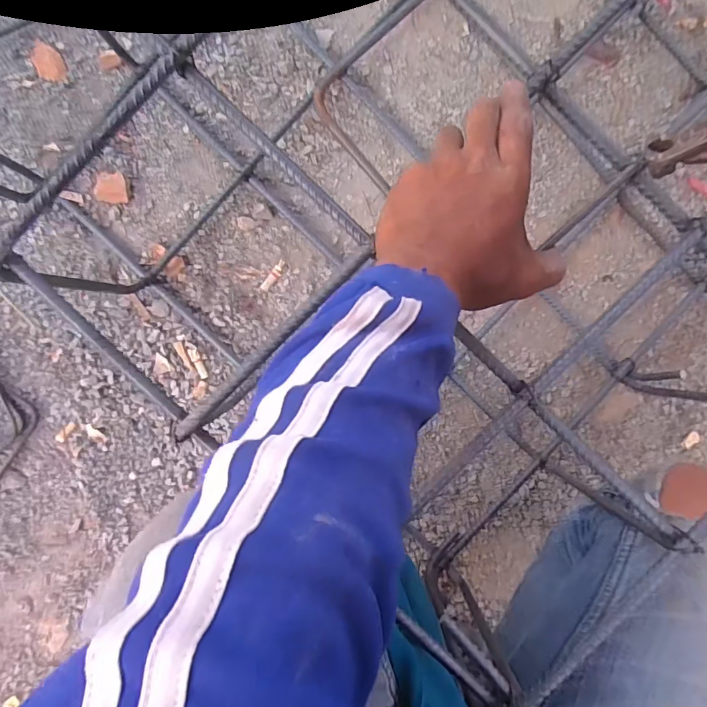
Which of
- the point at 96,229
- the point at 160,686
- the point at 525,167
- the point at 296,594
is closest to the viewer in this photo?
the point at 160,686

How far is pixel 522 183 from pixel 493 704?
35.7 centimetres

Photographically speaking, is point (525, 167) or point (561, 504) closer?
point (525, 167)

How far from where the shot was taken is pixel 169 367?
0.598 m

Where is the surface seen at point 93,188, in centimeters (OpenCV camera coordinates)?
(-31.4, -20.0, 58.9)

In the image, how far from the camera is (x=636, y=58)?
0.616m

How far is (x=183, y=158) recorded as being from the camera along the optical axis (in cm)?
59.3

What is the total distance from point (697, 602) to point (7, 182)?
0.820 meters

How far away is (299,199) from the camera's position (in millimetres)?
601

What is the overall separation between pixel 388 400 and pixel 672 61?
2.285 ft

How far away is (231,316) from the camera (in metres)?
0.601

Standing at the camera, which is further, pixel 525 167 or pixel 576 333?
pixel 576 333

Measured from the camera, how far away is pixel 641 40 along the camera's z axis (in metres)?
0.612

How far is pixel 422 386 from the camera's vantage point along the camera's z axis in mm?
223

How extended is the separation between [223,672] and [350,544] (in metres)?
0.048

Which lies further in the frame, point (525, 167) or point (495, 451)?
point (495, 451)

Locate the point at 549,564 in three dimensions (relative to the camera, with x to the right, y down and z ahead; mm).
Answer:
(204, 219, 507)

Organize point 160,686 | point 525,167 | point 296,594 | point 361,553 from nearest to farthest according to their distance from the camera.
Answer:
1. point 160,686
2. point 296,594
3. point 361,553
4. point 525,167

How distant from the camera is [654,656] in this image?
0.381 m

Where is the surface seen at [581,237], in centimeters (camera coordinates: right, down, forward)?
(29.2, -14.9, 62.3)

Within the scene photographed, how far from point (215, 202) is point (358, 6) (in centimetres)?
29.6

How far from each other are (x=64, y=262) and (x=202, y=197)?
18.7 cm

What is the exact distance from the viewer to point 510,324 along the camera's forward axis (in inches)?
24.69
